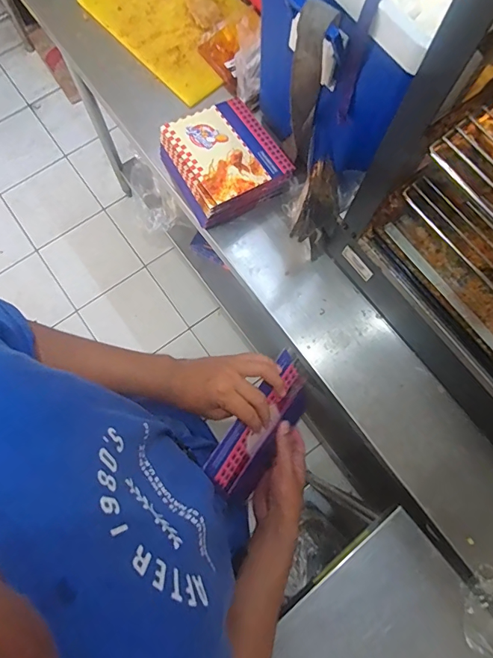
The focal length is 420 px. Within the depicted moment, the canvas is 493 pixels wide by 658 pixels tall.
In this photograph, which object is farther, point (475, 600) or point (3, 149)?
point (3, 149)

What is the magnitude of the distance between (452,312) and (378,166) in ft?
0.756

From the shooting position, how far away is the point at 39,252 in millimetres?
1636

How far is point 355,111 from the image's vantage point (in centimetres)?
56.4

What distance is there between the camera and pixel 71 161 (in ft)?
5.676

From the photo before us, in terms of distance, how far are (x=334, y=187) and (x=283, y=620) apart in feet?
2.073

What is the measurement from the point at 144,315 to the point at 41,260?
0.463 m

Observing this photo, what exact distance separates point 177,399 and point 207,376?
42 mm

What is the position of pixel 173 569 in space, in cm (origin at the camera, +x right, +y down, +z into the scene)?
(-4.6, 15.1, 26.7)

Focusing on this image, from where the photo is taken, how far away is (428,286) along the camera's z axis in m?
0.596

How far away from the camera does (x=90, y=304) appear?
5.203 feet

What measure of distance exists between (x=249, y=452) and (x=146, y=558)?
26.4 cm

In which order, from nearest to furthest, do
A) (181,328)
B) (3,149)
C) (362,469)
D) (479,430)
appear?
(479,430)
(362,469)
(181,328)
(3,149)

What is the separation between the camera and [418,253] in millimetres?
606

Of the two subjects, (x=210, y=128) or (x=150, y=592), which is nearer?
(x=150, y=592)

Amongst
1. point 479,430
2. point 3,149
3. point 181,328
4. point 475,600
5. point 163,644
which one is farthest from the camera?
point 3,149

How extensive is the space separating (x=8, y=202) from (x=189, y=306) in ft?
2.793

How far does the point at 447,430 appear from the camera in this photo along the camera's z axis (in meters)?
0.707

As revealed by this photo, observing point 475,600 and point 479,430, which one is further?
point 479,430

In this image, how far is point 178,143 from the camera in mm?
706

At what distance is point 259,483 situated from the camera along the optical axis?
0.580 metres

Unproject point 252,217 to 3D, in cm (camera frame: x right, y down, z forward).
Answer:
(1.0, -20.2, 76.7)

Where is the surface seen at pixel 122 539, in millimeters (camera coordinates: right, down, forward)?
(-73, 124, 250)
